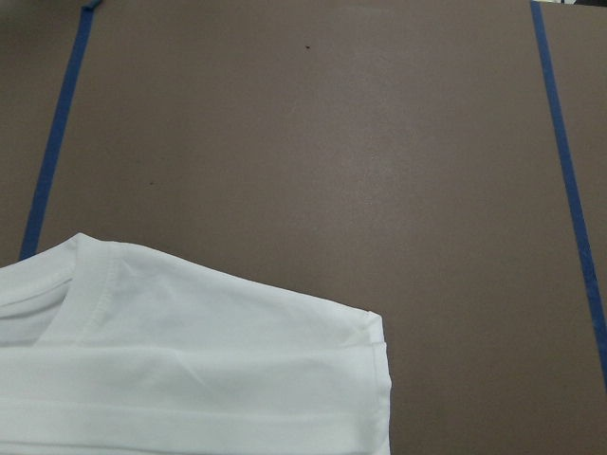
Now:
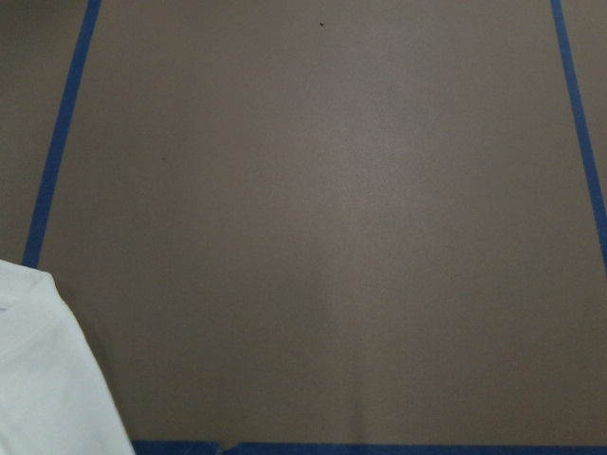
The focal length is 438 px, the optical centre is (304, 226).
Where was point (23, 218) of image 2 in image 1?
[12, 245]
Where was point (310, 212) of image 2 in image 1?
[296, 235]
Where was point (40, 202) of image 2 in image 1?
[29, 229]
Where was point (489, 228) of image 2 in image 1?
[472, 249]
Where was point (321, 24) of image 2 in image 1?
[307, 47]
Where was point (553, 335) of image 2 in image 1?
[535, 354]
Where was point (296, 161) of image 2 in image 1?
[282, 184]
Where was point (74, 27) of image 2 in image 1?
[63, 53]
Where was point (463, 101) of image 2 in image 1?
[446, 123]
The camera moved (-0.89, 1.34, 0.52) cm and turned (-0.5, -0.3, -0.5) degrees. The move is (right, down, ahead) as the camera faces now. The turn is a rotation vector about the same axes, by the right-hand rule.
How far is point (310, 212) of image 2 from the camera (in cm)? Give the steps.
In image 1: (296, 235)
Lens distortion: small
Corrected for the turn = (296, 235) rotated by (0.5, 0.3, 0.5) degrees = (298, 231)
Parallax in y = 231 - 212 = 19 px
Pixels from centre = 231 - 226 = 5 px
Depth = (focal length * move down - pixels from centre * move ahead) / parallax = (438 * 1.34 - 5 * 0.52) / 19 = (586.92 - 2.6) / 19 = 584.32 / 19 = 30.8 cm
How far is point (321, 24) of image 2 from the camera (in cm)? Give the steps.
In image 1: (307, 47)
Lens distortion: small
Corrected for the turn = (307, 47) rotated by (0.5, 0.3, 0.5) degrees = (311, 43)
Parallax in y = 43 - 24 = 19 px
Pixels from centre = 43 - 226 = -183 px
Depth = (focal length * move down - pixels from centre * move ahead) / parallax = (438 * 1.34 - (-183) * 0.52) / 19 = (586.92 - (-95.16)) / 19 = 682.08 / 19 = 35.9 cm
